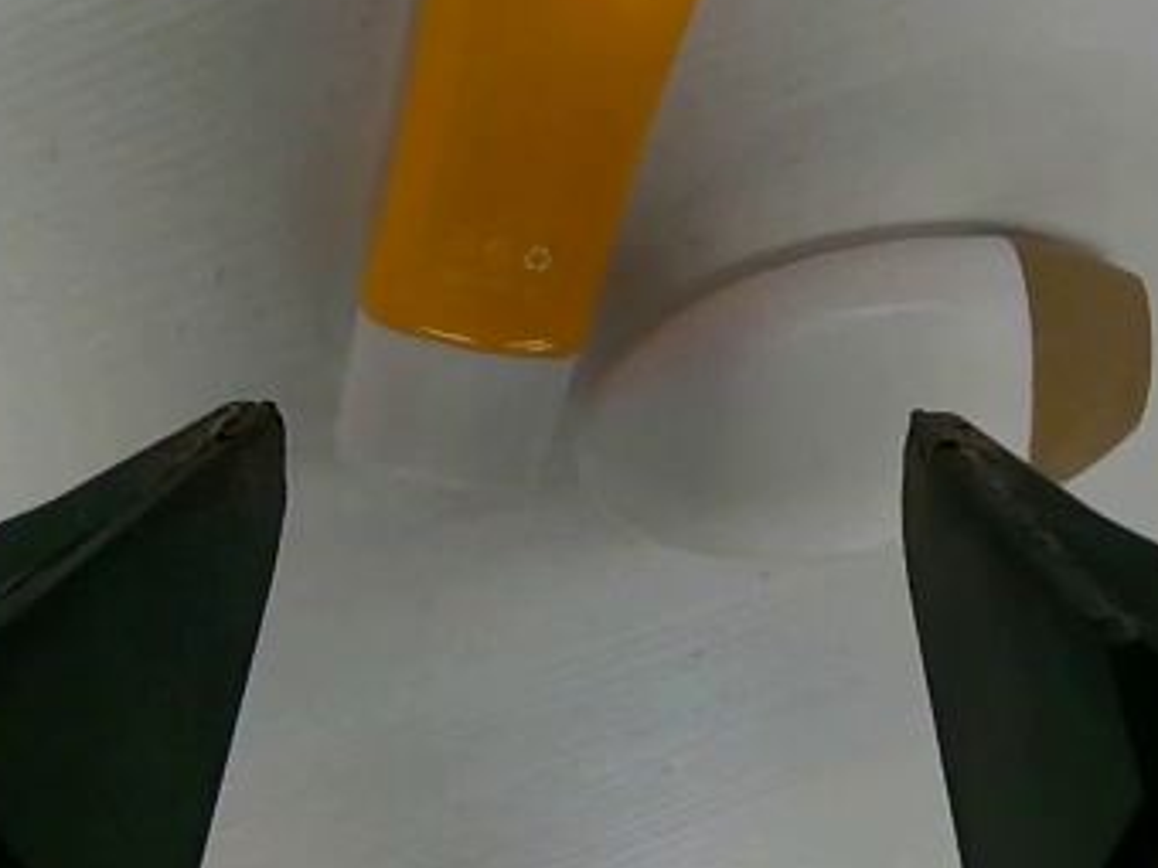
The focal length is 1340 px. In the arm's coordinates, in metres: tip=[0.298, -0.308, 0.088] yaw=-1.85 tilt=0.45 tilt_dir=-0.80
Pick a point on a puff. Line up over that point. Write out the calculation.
Puff: at (594, 437)
Spot straight below the gripper: (515, 228)
Error right in the image ~ 0.012 m
Error up in the image ~ -0.046 m
Image right, in the arm's axes = (cos(yaw), sin(yaw)) = (cos(-1.85), sin(-1.85)) = (-0.276, -0.961)
Image up, in the arm's axes = (-sin(yaw), cos(yaw)) = (0.961, -0.276)
Move = error right * image right + error up * image up = 0.012 * (-0.276, -0.961) + (-0.046) * (0.961, -0.276) = (-0.048, 0.001) m
Goal = tip + move = (0.298, -0.308) + (-0.048, 0.001) = (0.250, -0.307) m
Length of the move = sqrt((-0.048)**2 + 0.001**2) = 0.048 m
Lined up to begin with (within 0.02 m)? 0.048 >= 0.02, so no
